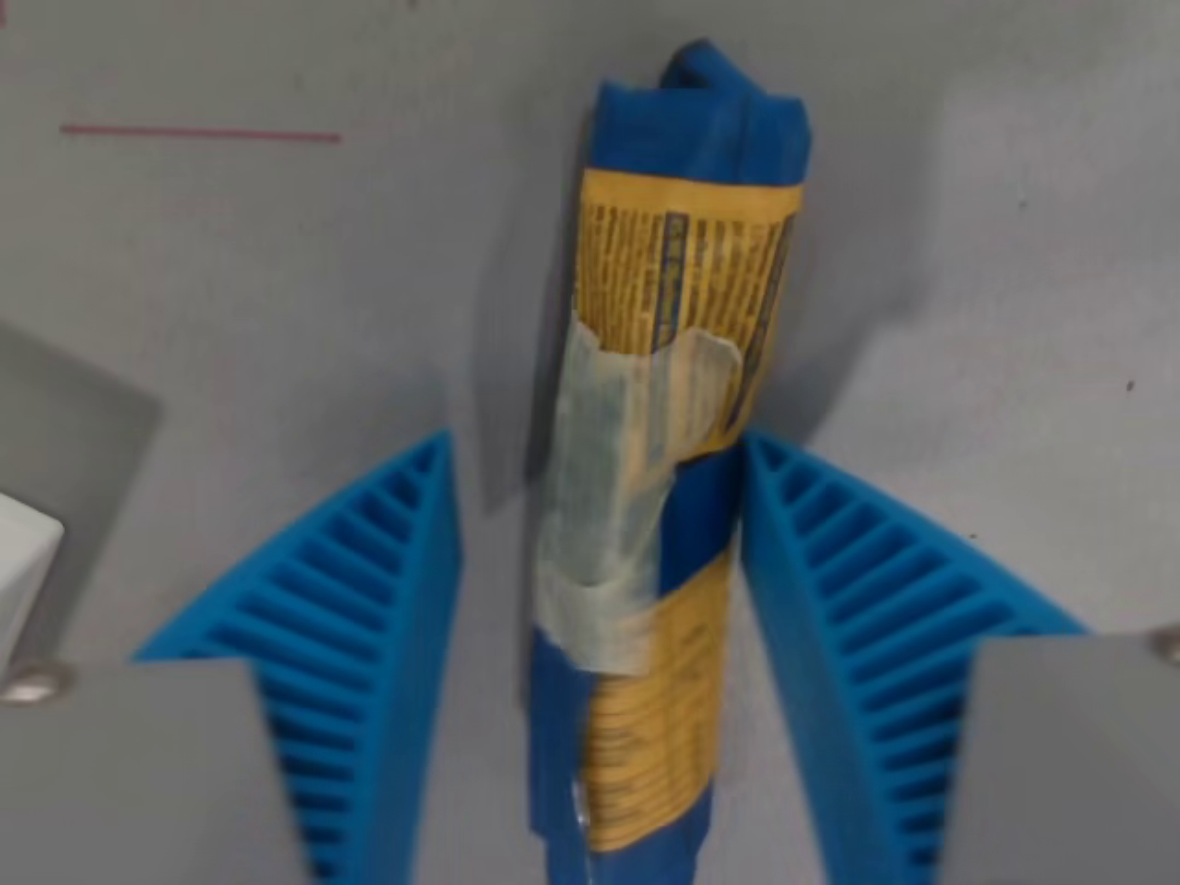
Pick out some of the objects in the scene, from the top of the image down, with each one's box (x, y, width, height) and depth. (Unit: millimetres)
- blue and yellow wrapper: [529, 42, 282, 843]; 151 mm
- white box: [0, 494, 65, 175]; 204 mm

